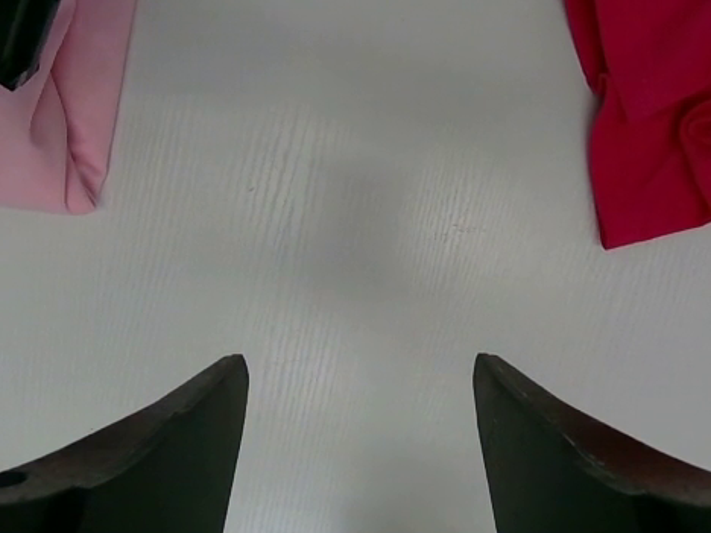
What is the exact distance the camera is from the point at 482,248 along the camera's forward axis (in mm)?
377

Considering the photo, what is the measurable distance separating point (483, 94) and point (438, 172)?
2.09 inches

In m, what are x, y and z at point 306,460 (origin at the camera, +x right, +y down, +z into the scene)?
(-0.034, 0.134, 0.402)

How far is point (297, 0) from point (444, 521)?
35.4 cm

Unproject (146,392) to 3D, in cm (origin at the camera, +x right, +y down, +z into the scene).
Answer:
(-14.0, 8.4, 39.3)

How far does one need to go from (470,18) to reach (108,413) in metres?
0.341

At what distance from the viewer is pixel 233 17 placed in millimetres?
354

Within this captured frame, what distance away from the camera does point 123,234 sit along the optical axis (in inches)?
14.78

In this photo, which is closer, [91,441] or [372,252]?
[91,441]

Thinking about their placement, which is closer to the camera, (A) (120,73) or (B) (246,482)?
(A) (120,73)

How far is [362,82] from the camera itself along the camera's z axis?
0.360m

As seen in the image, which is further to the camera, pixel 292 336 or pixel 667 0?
pixel 292 336

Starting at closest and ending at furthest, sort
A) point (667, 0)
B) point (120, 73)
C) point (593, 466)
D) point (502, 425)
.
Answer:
point (593, 466)
point (502, 425)
point (667, 0)
point (120, 73)

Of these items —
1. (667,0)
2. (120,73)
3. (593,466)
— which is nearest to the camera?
(593,466)

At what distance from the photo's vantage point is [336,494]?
0.406 m

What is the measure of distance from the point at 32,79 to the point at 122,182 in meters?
0.073

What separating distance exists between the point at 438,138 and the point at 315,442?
8.48 inches

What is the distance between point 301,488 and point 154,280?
173 mm

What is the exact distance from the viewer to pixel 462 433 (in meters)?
0.398

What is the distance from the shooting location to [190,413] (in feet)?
0.337

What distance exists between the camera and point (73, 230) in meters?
0.375

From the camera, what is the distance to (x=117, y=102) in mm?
360

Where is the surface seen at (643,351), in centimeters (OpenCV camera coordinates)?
(19.2, 5.7, 38.8)
